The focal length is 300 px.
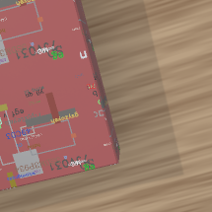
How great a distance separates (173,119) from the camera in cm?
16.0

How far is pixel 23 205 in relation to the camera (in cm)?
17.6

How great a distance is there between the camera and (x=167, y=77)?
0.157 m

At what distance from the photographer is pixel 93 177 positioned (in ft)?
0.557

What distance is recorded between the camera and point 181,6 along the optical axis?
15.0 centimetres

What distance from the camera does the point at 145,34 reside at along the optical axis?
6.06 inches

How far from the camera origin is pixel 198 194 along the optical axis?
0.166 metres
